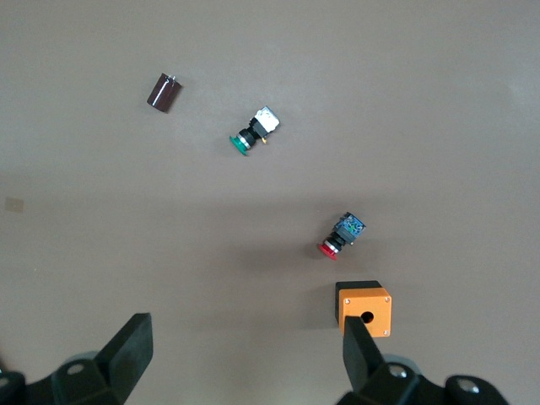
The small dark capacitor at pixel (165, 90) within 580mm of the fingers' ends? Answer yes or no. Yes
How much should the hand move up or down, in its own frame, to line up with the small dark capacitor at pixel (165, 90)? Up: 191mm
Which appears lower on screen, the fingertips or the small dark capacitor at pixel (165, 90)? The fingertips
